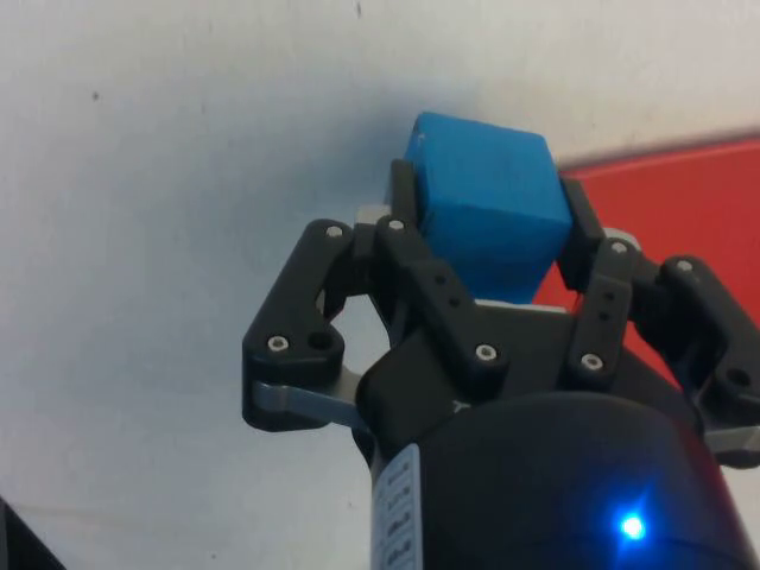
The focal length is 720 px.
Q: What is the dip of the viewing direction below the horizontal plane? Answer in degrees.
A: approx. 46°
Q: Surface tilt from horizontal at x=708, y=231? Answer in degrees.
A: approx. 1°
